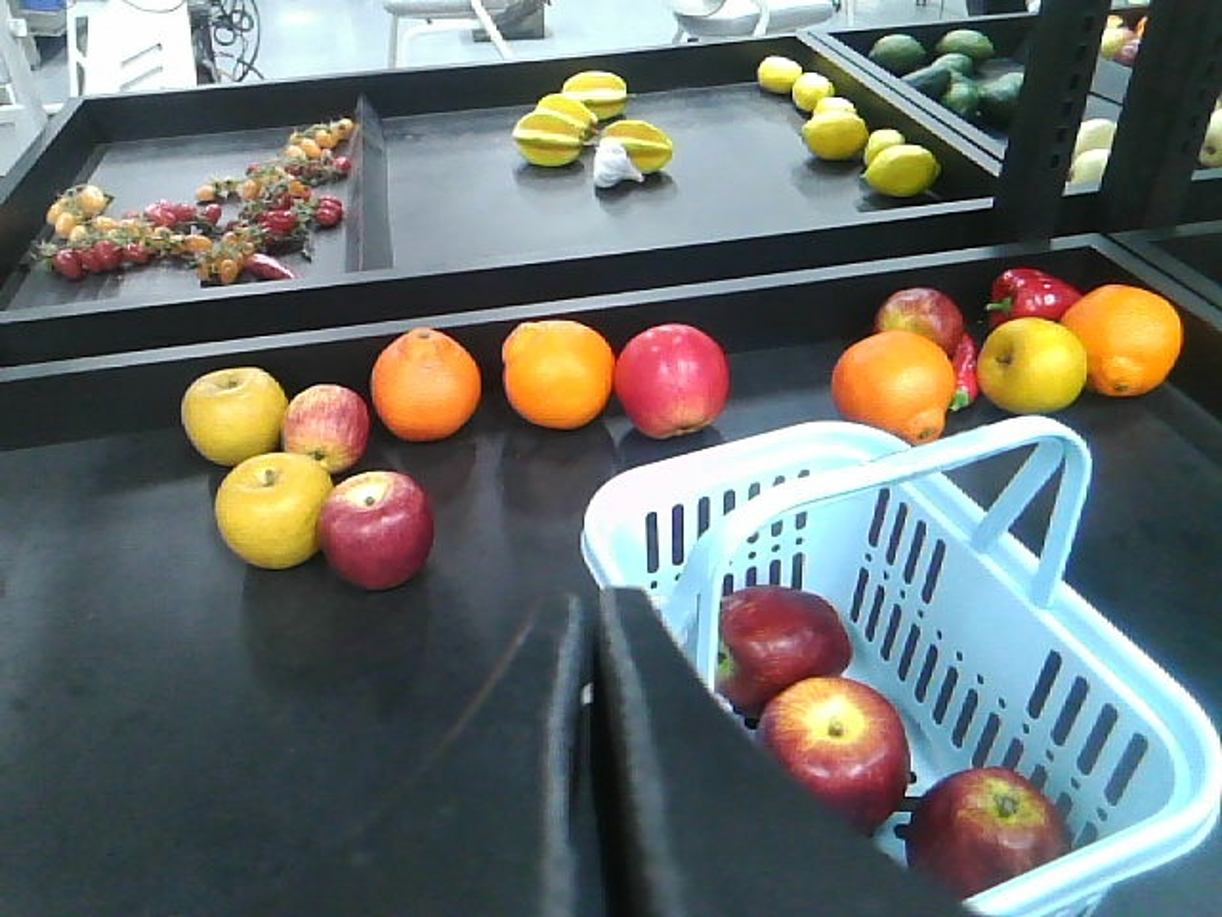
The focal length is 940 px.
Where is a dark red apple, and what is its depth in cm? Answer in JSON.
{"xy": [783, 635], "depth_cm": 52.6}
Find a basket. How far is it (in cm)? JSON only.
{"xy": [999, 663], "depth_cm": 47.7}
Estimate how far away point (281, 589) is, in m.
0.667
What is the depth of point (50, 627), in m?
0.644
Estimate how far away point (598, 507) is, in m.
0.502
